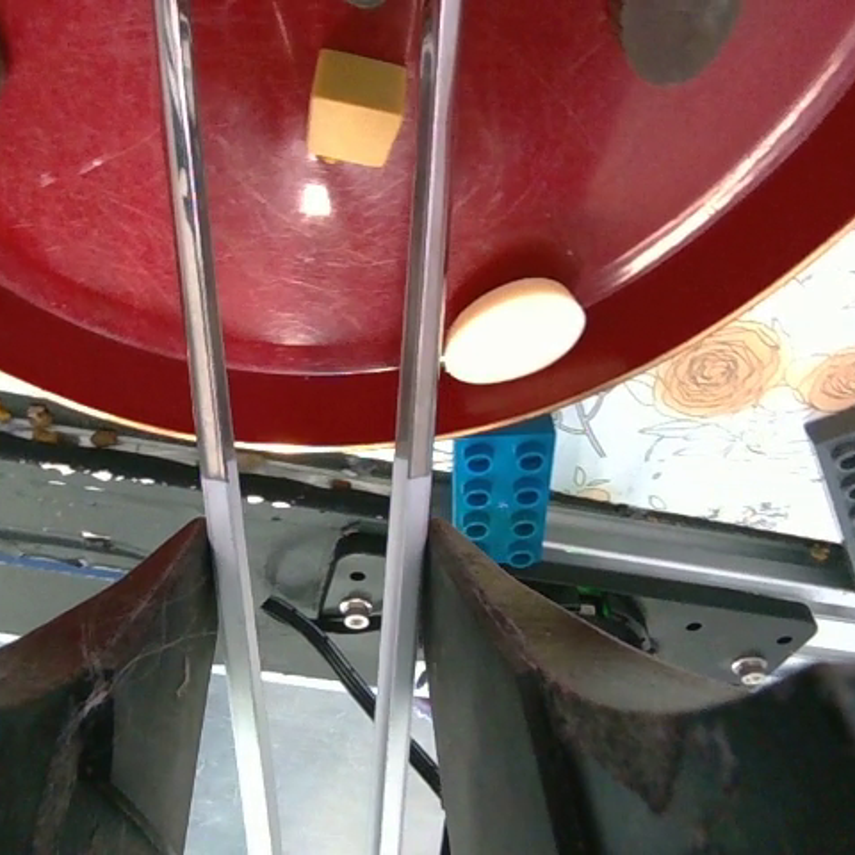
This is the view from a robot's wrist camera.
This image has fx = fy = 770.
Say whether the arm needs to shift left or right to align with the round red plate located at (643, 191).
Right.
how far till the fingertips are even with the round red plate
3.7 inches.
